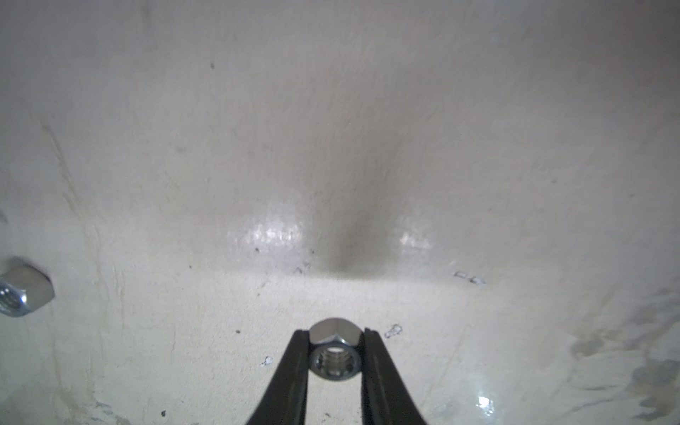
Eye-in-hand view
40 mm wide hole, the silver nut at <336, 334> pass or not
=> Yep
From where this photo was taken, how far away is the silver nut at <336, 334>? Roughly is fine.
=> About 83 mm
